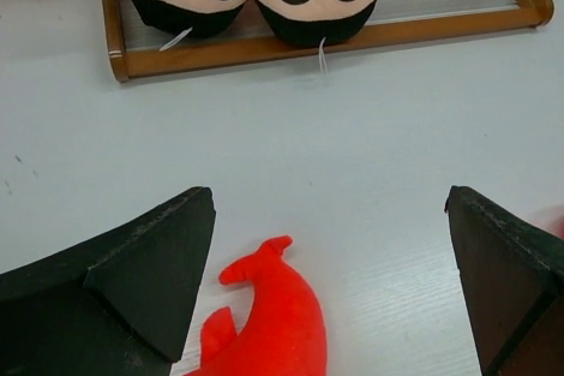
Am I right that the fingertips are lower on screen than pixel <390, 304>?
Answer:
No.
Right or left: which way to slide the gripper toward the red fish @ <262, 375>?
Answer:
Left.
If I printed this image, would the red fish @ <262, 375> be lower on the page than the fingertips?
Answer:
Yes.
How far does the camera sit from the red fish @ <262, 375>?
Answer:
~28.8 cm.
